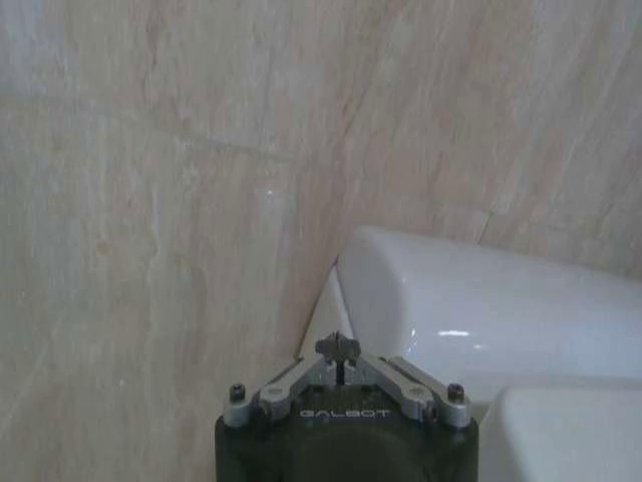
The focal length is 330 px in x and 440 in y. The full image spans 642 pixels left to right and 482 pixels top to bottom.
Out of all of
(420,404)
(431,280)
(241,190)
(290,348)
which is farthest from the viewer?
(290,348)

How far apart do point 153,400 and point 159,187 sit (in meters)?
0.227

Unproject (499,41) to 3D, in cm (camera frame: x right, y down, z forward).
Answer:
(17.8, -15.6, 33.2)

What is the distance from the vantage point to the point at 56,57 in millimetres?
264

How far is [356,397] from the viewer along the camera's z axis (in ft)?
0.419

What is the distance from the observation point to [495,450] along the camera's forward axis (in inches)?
6.75

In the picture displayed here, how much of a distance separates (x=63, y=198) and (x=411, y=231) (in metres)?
0.366

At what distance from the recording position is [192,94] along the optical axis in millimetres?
293

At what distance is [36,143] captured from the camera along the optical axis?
0.284 metres

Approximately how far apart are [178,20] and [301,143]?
131 millimetres

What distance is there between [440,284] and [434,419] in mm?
151

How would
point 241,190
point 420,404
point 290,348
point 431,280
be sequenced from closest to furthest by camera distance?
1. point 420,404
2. point 431,280
3. point 241,190
4. point 290,348

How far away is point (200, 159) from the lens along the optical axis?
317 mm

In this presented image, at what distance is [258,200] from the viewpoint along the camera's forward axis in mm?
345

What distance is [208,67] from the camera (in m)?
0.288

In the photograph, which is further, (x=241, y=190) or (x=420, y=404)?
(x=241, y=190)

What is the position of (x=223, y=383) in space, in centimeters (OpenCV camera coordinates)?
(-13.5, 13.7, 43.4)

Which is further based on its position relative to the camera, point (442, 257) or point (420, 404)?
point (442, 257)

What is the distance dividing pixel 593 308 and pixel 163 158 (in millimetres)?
395

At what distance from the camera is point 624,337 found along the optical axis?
0.264 m

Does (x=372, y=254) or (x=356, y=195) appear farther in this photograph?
(x=356, y=195)

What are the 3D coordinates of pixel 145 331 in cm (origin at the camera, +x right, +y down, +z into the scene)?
(-20.8, 7.5, 37.9)

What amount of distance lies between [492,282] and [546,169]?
0.210 meters
